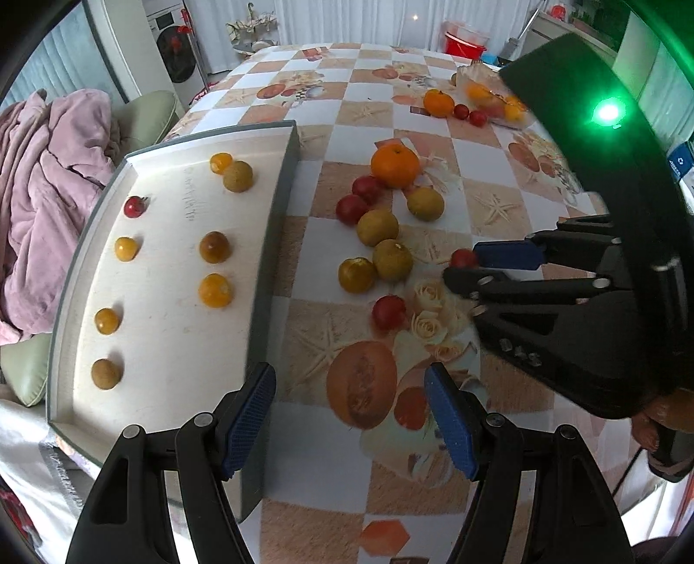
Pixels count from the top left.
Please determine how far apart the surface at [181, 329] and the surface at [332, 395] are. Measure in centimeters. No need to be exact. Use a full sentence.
From the surface at [181, 329] to the surface at [332, 395] it is 11cm.
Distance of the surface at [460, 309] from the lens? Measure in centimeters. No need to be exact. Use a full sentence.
Seen from the camera, the surface at [460, 309] lies at a depth of 17cm.
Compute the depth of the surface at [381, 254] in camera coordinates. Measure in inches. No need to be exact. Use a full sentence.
The surface at [381, 254] lies at roughly 6in from the camera.
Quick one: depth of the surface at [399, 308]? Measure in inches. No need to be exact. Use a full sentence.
The range from the camera to the surface at [399, 308] is 6in.
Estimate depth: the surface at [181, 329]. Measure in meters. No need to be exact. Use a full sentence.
Along the camera's viewing axis, the surface at [181, 329] is 0.16m out.
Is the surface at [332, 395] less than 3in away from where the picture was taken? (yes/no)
no
